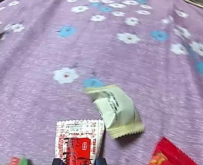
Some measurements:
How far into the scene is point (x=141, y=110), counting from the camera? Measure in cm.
15.0 cm
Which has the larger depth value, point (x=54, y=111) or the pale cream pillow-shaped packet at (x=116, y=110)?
Point (x=54, y=111)
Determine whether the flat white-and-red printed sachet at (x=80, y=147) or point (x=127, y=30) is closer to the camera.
The flat white-and-red printed sachet at (x=80, y=147)
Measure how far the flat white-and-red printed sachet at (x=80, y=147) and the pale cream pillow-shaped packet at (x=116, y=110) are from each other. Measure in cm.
3.8 cm
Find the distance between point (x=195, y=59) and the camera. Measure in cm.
18.7 cm
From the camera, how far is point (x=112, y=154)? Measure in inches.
5.0 in
